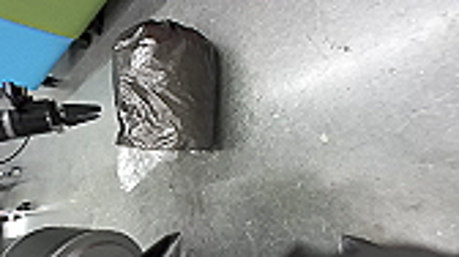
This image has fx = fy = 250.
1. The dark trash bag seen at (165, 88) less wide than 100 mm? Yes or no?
no
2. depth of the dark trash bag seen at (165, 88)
approximately 522 mm
